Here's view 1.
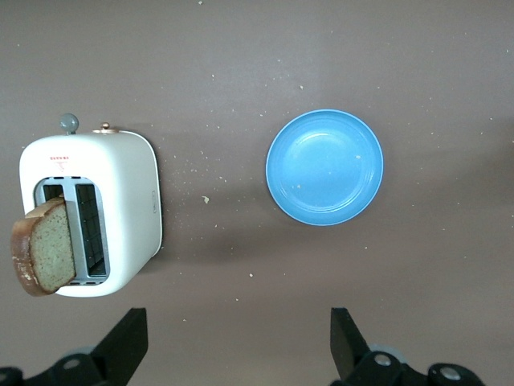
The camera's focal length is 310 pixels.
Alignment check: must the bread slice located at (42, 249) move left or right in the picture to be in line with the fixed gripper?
right

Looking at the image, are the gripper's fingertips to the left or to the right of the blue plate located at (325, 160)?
left

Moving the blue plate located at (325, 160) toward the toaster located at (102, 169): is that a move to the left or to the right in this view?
left

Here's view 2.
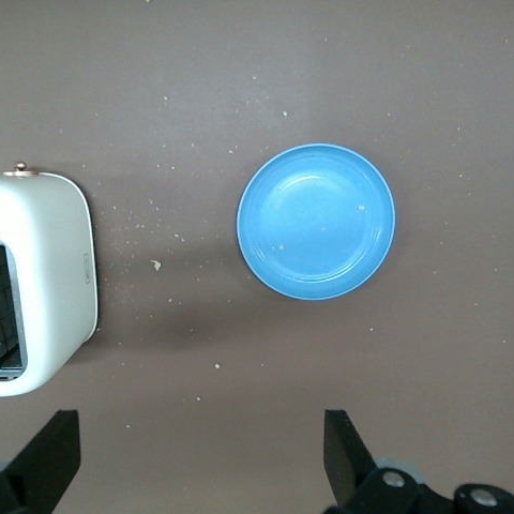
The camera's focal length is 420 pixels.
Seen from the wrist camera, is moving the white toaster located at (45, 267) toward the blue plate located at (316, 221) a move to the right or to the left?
right

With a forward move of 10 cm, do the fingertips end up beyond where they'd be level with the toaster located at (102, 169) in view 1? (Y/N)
N

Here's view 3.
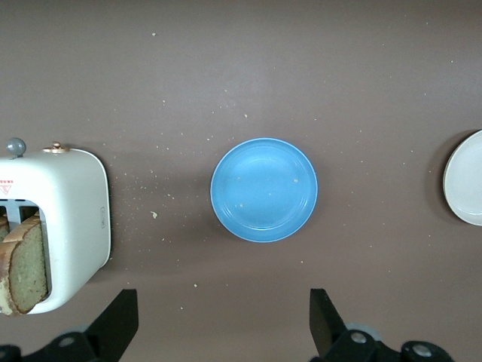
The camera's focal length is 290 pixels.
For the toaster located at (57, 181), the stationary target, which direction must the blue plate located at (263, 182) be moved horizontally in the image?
left

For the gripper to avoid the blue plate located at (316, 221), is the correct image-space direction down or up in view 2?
down

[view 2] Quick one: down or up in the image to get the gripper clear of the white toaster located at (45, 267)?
down

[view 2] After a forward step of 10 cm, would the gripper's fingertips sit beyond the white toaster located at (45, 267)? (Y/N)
N

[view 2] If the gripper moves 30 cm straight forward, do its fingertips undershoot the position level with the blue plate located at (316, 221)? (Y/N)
Y

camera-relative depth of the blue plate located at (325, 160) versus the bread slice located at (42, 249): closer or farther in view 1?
farther

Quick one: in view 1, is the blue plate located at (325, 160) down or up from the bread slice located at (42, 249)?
up

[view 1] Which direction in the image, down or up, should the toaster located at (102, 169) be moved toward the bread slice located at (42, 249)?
down

